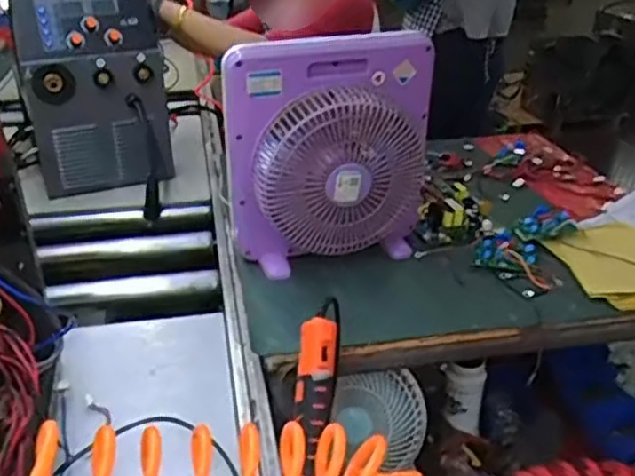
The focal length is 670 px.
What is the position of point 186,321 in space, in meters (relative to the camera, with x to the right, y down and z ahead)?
(-0.196, 0.125, 1.007)

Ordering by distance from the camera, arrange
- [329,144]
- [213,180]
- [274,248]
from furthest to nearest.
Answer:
1. [213,180]
2. [274,248]
3. [329,144]

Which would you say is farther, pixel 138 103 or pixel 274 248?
pixel 138 103

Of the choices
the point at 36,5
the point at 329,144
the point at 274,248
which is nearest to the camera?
the point at 329,144

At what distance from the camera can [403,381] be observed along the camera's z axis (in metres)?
1.02

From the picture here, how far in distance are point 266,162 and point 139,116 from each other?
0.48 metres

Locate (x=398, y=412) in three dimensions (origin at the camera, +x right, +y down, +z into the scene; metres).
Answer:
(0.122, 0.263, 1.015)

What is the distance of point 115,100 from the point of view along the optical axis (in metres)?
1.31

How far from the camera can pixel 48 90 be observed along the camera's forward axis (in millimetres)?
1260

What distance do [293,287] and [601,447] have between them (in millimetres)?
699

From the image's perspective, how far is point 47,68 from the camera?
1.25 metres

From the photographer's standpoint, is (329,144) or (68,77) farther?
(68,77)

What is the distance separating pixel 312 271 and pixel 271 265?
67 millimetres

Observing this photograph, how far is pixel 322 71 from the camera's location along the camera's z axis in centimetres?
93.6

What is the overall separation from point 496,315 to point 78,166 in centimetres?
85.6

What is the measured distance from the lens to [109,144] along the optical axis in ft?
4.39

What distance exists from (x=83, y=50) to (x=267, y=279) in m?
0.59

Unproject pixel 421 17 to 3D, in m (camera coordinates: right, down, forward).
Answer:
(0.275, -0.585, 1.787)

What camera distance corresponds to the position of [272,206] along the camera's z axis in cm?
98.8

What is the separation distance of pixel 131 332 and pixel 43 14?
0.64 m

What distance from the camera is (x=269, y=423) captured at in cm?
82.6

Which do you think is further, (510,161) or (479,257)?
(510,161)

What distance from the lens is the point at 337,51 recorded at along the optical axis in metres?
0.92
